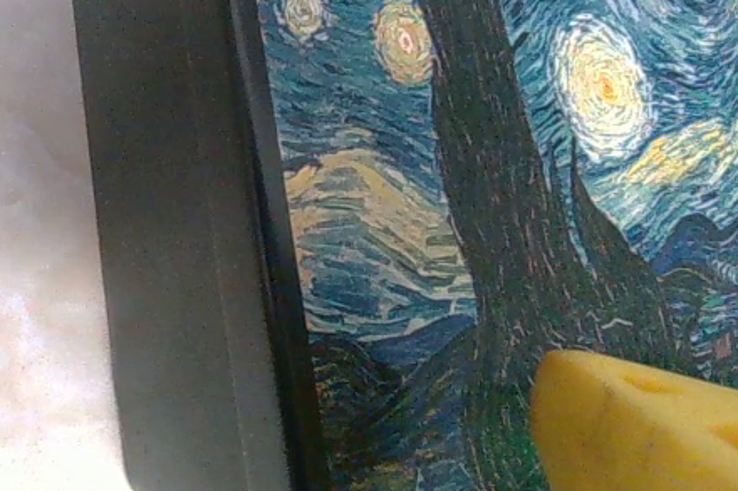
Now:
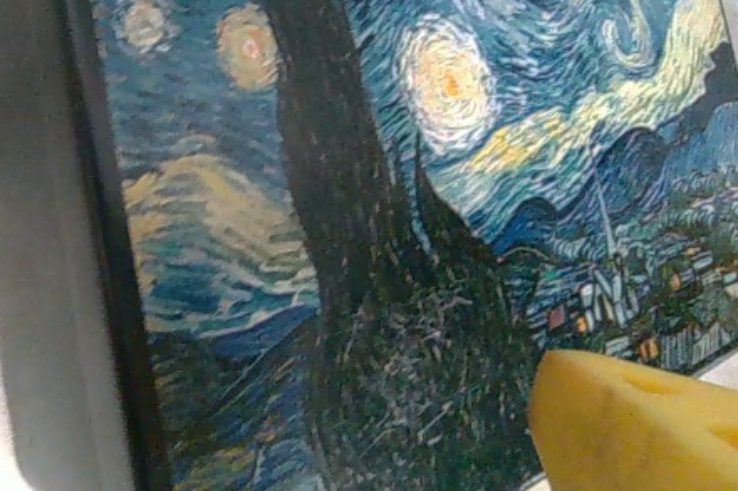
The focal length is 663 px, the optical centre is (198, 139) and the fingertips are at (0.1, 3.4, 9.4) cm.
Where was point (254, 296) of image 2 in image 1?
[411, 301]
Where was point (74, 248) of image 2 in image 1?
[228, 242]
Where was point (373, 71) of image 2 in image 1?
[527, 70]
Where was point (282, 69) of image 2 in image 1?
[437, 64]
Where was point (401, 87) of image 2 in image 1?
[556, 89]
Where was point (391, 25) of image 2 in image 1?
[544, 24]
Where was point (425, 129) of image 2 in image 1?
[580, 135]
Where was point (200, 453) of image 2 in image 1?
[359, 466]
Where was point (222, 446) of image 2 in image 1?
[381, 460]
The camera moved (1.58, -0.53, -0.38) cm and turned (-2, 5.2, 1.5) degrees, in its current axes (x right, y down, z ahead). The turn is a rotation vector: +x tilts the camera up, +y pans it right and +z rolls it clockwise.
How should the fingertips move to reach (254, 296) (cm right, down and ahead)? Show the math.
Match in image 1: (411, 301)
Lens distortion: small
Corrected for the turn = (411, 301) rotated by (2, -5.2, -1.5) degrees = (349, 268)
Disparity in x = 349 - 254 = 95 px
Pixels from centre = 349 - 198 = 151 px
Depth = (focal length * move right - pixels from centre * move ahead) / disparity = (663 * 1.58 - 151 * (-0.38)) / 95 = (1047.54 - (-57.38)) / 95 = 1104.92 / 95 = 11.6 cm
Right of the camera = (x - centre x) * depth / focal length = (254 - 198) * 11.6 / 663 = 1.0 cm
Down from the camera = (y - centre y) * depth / focal length = (296 - 139) * 11.6 / 663 = 2.7 cm
From the fingertips = (right, down, depth) - fingertips = (1.0, 2.7, 11.6) - (0.1, 3.4, 9.4) = (0.9, -0.7, 2.2) cm
Between the fingers? no
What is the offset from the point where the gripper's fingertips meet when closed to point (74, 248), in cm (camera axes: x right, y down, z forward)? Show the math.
Match in image 1: (228, 242)
Lens distortion: small
Corrected for the turn = (228, 242) rotated by (2, -5.2, -1.5) degrees = (170, 218)
Disparity in x = 170 - 74 = 96 px
Pixels from centre = 170 - 198 = -28 px
Depth = (focal length * move right - pixels from centre * move ahead) / disparity = (663 * 1.58 - (-28) * (-0.38)) / 96 = (1047.54 - 10.64) / 96 = 1036.9 / 96 = 10.8 cm
Right of the camera = (x - centre x) * depth / focal length = (74 - 198) * 10.8 / 663 = -2.0 cm
Down from the camera = (y - centre y) * depth / focal length = (248 - 139) * 10.8 / 663 = 1.8 cm
From the fingertips = (right, down, depth) - fingertips = (-2.0, 1.8, 10.8) - (0.1, 3.4, 9.4) = (-2.1, -1.6, 1.4) cm
Between the fingers? no
